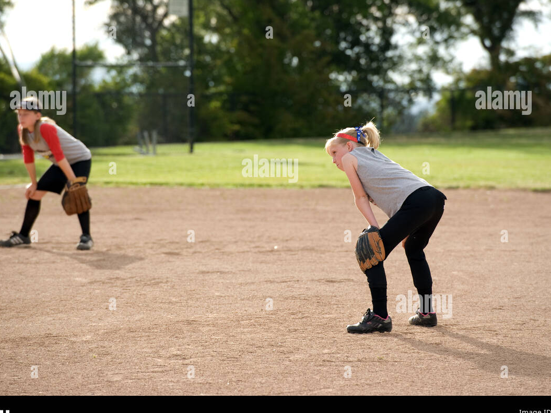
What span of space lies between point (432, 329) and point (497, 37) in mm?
40546

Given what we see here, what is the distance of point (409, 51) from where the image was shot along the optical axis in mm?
43887

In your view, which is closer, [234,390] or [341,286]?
[234,390]

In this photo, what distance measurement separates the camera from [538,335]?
17.6 feet

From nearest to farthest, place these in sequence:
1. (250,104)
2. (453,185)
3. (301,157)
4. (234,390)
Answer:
(234,390) < (453,185) < (301,157) < (250,104)

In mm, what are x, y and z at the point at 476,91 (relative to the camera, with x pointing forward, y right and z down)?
(39950, 10049, -5758)

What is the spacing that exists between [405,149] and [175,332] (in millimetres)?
21568

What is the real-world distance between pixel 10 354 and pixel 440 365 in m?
2.62

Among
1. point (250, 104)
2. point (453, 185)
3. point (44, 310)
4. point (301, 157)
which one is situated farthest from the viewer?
point (250, 104)

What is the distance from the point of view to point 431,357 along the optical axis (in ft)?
15.9

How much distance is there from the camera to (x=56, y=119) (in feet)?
78.7

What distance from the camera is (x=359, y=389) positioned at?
4.23 metres

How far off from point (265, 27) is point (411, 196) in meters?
34.0

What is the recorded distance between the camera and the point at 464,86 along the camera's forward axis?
1649 inches

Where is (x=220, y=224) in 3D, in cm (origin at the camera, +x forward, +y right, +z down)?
(1101, -76, 24)

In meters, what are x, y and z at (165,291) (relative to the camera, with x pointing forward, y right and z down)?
(6.82, -0.94, 0.72)

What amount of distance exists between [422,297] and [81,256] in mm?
4260

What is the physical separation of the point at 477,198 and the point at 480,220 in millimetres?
2549

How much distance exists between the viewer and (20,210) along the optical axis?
40.7ft

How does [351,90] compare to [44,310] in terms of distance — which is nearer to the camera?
[44,310]

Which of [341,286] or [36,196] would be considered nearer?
[341,286]

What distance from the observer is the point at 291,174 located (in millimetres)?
17978

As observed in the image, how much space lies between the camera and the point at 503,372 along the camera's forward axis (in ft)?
14.9
